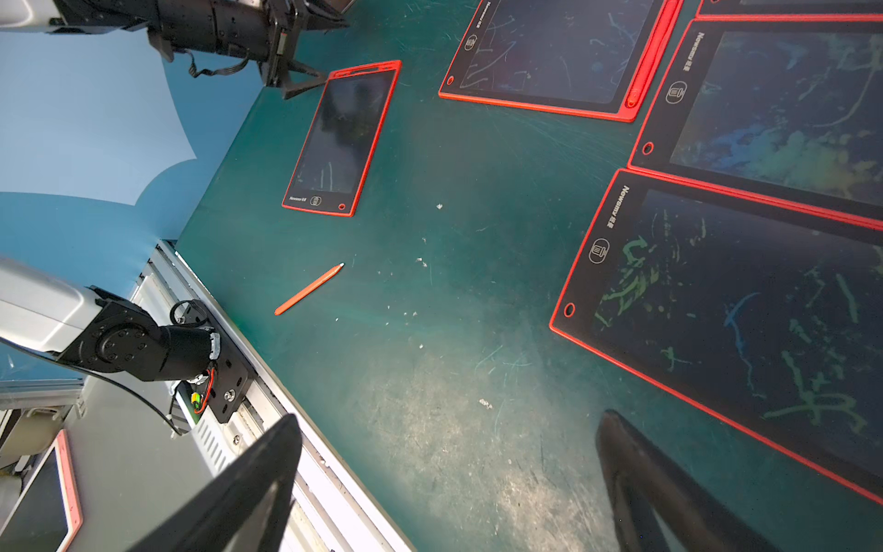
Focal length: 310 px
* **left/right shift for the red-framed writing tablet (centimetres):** 15.4 left
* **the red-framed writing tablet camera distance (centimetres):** 45.4
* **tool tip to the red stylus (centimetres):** 35.1
